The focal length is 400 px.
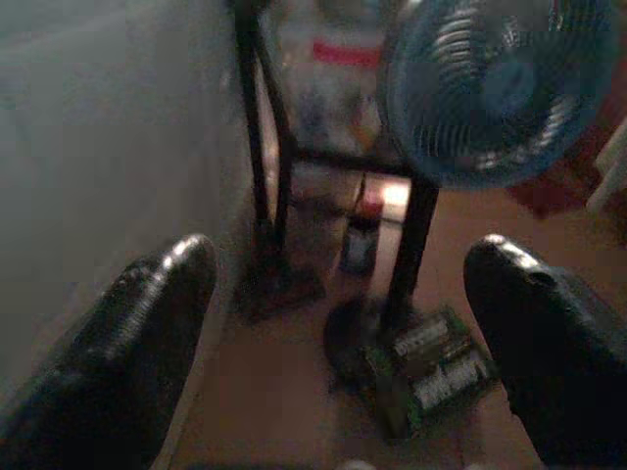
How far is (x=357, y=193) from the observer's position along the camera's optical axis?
1.002m

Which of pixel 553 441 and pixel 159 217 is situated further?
pixel 159 217

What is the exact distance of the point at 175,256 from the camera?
83 mm

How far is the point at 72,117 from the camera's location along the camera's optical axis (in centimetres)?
38.3

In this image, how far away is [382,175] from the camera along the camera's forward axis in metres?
0.828

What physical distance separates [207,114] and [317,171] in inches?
12.39

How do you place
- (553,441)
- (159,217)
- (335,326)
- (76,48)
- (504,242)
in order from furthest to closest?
1. (335,326)
2. (159,217)
3. (76,48)
4. (504,242)
5. (553,441)

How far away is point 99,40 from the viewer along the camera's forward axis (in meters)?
0.407

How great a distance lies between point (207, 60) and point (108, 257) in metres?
0.367

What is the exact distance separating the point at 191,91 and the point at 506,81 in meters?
0.437

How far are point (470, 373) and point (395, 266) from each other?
23.7 centimetres

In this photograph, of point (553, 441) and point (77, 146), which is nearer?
point (553, 441)

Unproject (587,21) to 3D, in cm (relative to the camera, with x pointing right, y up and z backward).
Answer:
(26.8, 21.2, -39.6)

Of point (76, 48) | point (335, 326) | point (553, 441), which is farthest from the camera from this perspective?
point (335, 326)

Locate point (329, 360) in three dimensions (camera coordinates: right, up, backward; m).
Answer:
(0.028, -0.276, -0.876)

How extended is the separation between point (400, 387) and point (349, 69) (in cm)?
56.0

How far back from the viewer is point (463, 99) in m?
0.415

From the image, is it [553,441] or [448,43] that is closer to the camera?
[553,441]

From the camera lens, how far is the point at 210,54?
65.5cm

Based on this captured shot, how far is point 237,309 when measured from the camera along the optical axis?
935 millimetres

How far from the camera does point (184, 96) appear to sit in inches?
23.10

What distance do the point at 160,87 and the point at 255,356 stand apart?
1.922 ft

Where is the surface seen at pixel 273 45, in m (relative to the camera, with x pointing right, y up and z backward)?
(-0.075, 0.328, -0.695)
